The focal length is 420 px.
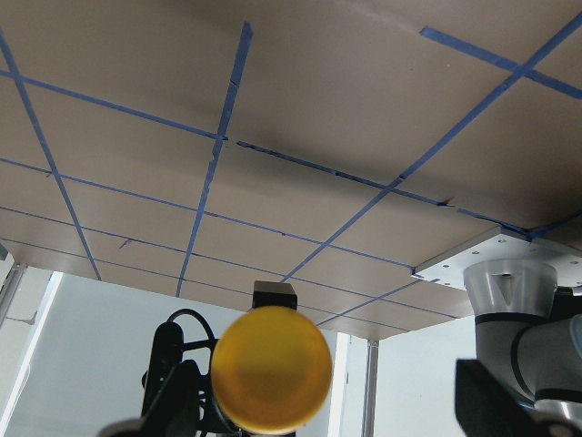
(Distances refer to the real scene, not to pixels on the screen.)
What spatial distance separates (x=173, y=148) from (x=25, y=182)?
356 millimetres

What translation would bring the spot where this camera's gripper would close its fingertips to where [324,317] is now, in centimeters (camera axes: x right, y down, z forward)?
(8.5, 24.9, 115.5)

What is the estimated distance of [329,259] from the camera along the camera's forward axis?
2.855 feet

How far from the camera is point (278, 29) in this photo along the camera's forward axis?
0.376m

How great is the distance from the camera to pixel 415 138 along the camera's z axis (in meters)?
0.483

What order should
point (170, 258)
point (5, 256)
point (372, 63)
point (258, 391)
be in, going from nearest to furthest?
point (258, 391)
point (372, 63)
point (170, 258)
point (5, 256)

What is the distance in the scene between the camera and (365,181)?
580mm

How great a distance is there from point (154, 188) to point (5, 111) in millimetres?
224

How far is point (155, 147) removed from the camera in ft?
1.906

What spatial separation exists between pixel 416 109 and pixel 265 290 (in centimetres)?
26.9

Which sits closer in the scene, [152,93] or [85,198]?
[152,93]

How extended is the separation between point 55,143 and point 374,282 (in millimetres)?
682

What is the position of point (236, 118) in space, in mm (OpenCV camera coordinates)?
(-66, -118, 499)

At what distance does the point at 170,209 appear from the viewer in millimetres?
761

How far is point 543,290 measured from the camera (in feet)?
2.277

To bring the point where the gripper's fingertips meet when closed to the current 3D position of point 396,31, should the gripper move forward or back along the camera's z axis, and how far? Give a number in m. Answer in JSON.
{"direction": "forward", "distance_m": 0.199}

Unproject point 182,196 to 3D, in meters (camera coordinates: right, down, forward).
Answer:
(-0.184, -0.037, 0.704)

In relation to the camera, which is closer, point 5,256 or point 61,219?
point 61,219

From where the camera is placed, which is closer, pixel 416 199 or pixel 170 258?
pixel 416 199

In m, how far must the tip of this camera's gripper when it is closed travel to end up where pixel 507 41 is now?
0.327

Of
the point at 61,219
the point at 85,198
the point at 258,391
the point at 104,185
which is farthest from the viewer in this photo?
the point at 61,219

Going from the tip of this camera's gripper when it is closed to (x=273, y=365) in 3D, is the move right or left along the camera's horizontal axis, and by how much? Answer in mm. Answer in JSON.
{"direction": "left", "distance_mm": 18}

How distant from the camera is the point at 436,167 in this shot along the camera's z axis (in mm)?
526

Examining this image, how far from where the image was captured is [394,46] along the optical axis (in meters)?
0.374

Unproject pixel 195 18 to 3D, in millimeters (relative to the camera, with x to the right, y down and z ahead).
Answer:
(-87, -179, 378)

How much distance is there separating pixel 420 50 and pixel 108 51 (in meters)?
0.306

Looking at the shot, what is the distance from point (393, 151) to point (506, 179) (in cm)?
15.1
